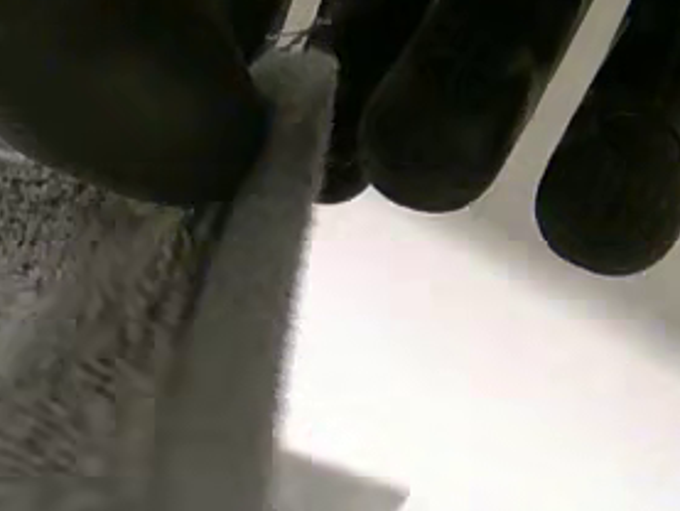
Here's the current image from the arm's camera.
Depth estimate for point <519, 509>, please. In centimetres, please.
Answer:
49.4 centimetres
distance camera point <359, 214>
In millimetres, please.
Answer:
726 millimetres
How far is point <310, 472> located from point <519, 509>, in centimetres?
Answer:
11.4 centimetres
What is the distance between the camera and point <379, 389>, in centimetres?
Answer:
53.4 centimetres
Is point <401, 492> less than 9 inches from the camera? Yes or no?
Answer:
No
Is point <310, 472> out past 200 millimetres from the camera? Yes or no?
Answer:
Yes
